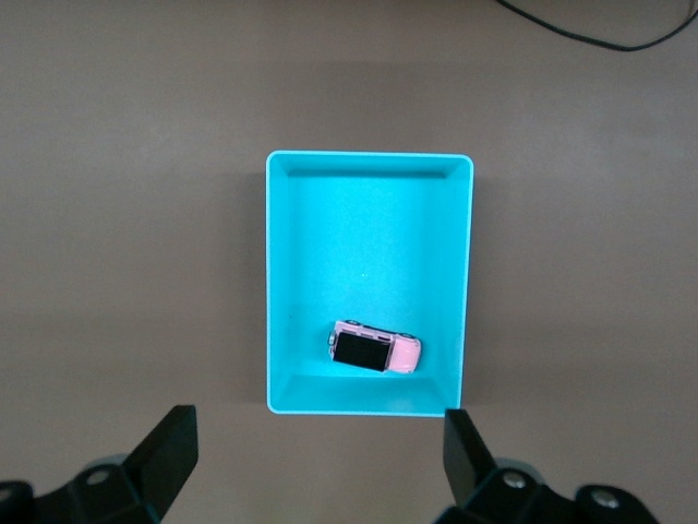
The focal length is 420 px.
<question>Estimate how far from the lens the turquoise bin is.</question>
<answer>approximately 58.9 centimetres</answer>
<question>Is the turquoise bin's width bigger than 30 centimetres?</question>
<answer>no</answer>
